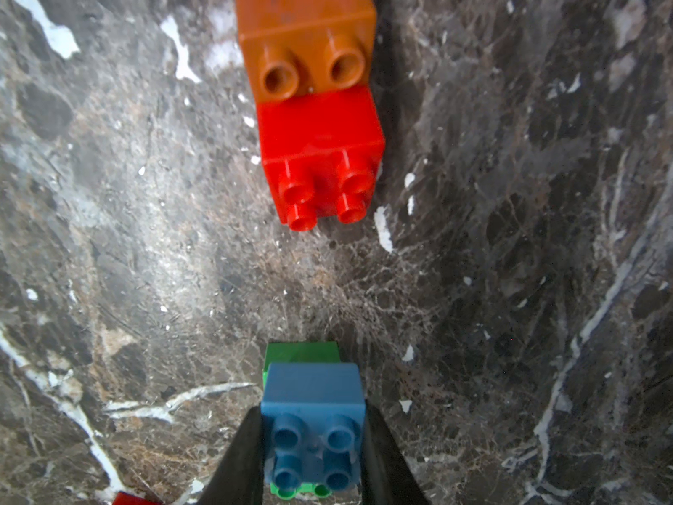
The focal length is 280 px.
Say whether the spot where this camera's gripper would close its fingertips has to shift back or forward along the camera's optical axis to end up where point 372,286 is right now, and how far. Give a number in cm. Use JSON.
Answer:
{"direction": "forward", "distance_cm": 3.1}

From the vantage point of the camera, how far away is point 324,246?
116 mm

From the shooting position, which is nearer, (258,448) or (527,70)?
(258,448)

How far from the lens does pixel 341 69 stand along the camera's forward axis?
7.4 cm

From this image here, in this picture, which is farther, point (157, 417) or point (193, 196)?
point (157, 417)

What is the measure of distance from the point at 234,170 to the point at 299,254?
0.040m

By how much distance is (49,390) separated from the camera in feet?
0.384

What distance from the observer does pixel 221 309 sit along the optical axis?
0.118 metres

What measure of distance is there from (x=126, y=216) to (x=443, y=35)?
0.129 m

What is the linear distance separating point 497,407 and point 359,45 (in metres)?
0.167

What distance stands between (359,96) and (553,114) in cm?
8.2

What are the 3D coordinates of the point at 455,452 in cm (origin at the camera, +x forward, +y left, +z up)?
(16.0, -6.4, -10.2)

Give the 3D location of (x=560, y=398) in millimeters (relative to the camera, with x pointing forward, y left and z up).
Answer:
(158, -115, -70)

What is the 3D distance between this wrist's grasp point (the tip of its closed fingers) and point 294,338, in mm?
38

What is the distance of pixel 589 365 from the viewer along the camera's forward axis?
0.154 metres

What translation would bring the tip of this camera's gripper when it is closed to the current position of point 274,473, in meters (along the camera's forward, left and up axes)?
(-0.010, 0.010, -0.010)

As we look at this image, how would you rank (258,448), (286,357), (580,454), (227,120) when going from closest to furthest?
1. (258,448)
2. (227,120)
3. (286,357)
4. (580,454)

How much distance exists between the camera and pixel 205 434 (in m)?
0.135

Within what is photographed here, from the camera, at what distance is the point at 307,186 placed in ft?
0.247

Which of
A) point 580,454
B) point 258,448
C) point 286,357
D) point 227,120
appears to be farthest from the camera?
point 580,454

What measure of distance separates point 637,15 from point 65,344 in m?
0.248

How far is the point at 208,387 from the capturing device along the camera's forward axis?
0.419 feet

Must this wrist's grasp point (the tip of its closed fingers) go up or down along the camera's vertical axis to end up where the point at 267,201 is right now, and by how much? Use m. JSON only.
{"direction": "up", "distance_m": 0.071}

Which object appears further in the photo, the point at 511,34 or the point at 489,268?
the point at 489,268

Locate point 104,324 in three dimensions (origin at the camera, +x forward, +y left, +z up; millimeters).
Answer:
(112, 101, -29)

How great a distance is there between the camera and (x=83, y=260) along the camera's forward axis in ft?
0.340

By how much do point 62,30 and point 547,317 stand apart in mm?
215
